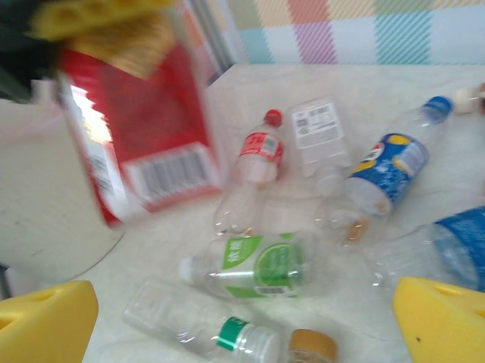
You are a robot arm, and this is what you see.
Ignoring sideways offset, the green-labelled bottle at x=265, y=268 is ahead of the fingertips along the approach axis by 154 mm.
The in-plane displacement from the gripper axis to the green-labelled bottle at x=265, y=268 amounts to 24 mm right and 130 mm down.
